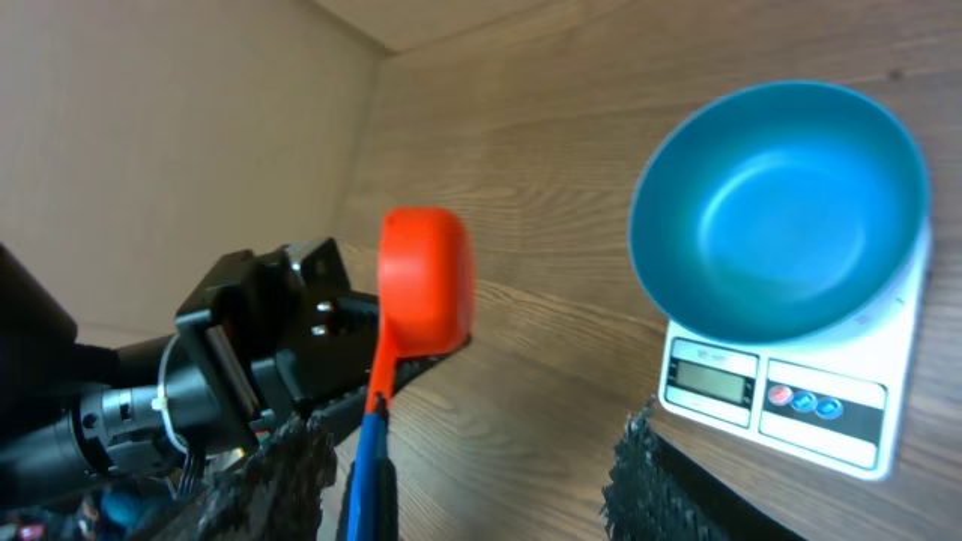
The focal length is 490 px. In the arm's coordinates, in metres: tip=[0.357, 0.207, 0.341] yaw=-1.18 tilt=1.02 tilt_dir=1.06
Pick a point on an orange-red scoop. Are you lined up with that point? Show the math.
Orange-red scoop: pixel (426, 263)
Where the gripper would land if it went straight down: (835, 431)
Error right in the image ≈ -0.064 m
Error up in the image ≈ 0.060 m
Image right, in the arm's axes = (cos(yaw), sin(yaw)) = (cos(-1.18), sin(-1.18)) = (0.381, -0.925)
Image up, in the arm's axes = (-sin(yaw), cos(yaw)) = (0.925, 0.381)
Move = error right * image right + error up * image up = -0.064 * (0.381, -0.925) + 0.060 * (0.925, 0.381) = (0.031, 0.082) m
Goal = tip + move = (0.357, 0.207) + (0.031, 0.082) = (0.388, 0.289) m
Length of the move = sqrt(0.031^2 + 0.082^2) = 0.088 m
Lined up (within 0.02 m)? 0.088 >= 0.02, so no
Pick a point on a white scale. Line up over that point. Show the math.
White scale: pixel (806, 395)
Where the gripper would land if it went straight down: (835, 431)
Error right in the image ≈ -0.012 m
Error up in the image ≈ 0.022 m
Image right, in the arm's axes = (cos(yaw), sin(yaw)) = (cos(-1.18), sin(-1.18)) = (0.381, -0.925)
Image up, in the arm's axes = (-sin(yaw), cos(yaw)) = (0.925, 0.381)
Move = error right * image right + error up * image up = -0.012 * (0.381, -0.925) + 0.022 * (0.925, 0.381) = (0.016, 0.019) m
Goal = tip + move = (0.357, 0.207) + (0.016, 0.019) = (0.373, 0.226) m
Length of the move = sqrt(0.016^2 + 0.019^2) = 0.025 m
Lined up already (within 0.02 m)? 0.025 >= 0.02, so no
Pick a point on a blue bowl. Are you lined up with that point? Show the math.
Blue bowl: pixel (779, 205)
Where the gripper would land if it went straight down: (835, 431)
Error right in the image ≈ -0.003 m
Error up in the image ≈ 0.154 m
Image right, in the arm's axes = (cos(yaw), sin(yaw)) = (cos(-1.18), sin(-1.18)) = (0.381, -0.925)
Image up, in the arm's axes = (-sin(yaw), cos(yaw)) = (0.925, 0.381)
Move = error right * image right + error up * image up = -0.003 * (0.381, -0.925) + 0.154 * (0.925, 0.381) = (0.141, 0.061) m
Goal = tip + move = (0.357, 0.207) + (0.141, 0.061) = (0.498, 0.268) m
Length of the move = sqrt(0.141^2 + 0.061^2) = 0.154 m
Lined up (within 0.02 m)? 0.154 >= 0.02, so no
